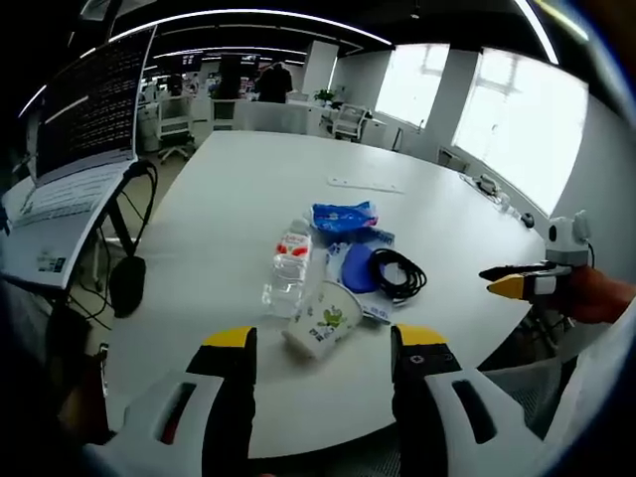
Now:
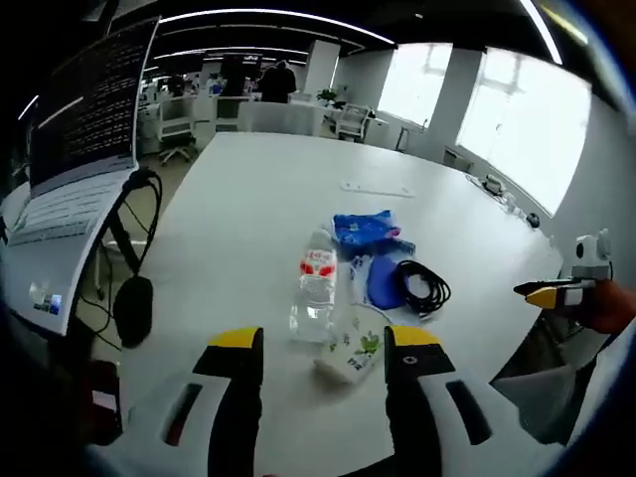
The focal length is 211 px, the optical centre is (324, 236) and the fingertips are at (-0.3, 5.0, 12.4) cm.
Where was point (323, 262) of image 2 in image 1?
[297, 244]
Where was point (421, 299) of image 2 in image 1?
[397, 286]
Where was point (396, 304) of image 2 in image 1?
[369, 289]
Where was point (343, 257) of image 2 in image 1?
[321, 244]
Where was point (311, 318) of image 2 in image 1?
[281, 293]
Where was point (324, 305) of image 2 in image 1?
[293, 281]
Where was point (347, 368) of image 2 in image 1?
[311, 341]
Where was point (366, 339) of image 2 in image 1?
[329, 312]
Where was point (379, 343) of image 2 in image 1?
[343, 319]
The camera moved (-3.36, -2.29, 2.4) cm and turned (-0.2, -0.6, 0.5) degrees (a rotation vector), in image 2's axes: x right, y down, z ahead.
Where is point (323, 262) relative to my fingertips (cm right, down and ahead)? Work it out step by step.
In image 1: (297, 244)
Lens distortion: small
Without the rotation = (297, 244) rotated by (0.2, 0.6, -0.5) degrees = (299, 243)
Shift in x = 299 − 323 = -24 px
Pixels from centre = 299 − 324 = -25 px
Depth = (focal length × move right − pixels from centre × move ahead) / shift = (211 × (-3.36) − (-25) × 2.4) / (-24) = (-708.96 − (-60)) / (-24) = -648.96 / (-24) = 27.0 cm
Right of the camera = (x − centre x) × depth / focal length = (323 − 324) × 27.0 / 211 = -0.1 cm
Down from the camera = (y − centre y) × depth / focal length = (262 − 236) × 27.0 / 211 = 3.3 cm
From the fingertips = (right, down, depth) − fingertips = (-0.1, 3.3, 27.0) − (-0.3, 5.0, 12.4) = (0.2, -1.7, 14.6) cm
Between the fingers? no
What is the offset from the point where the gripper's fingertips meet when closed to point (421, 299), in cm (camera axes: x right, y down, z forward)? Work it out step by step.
In image 1: (397, 286)
Lens distortion: too large to triangulate
Estimated depth ≈ 29.8 cm
Right of the camera ≈ 15.5 cm
Down from the camera ≈ 9.9 cm
From the fingertips = (right, down, depth) − fingertips = (15.5, 9.9, 29.8) − (-0.3, 5.0, 12.4) = (15.8, 4.9, 17.4) cm
Between the fingers? no
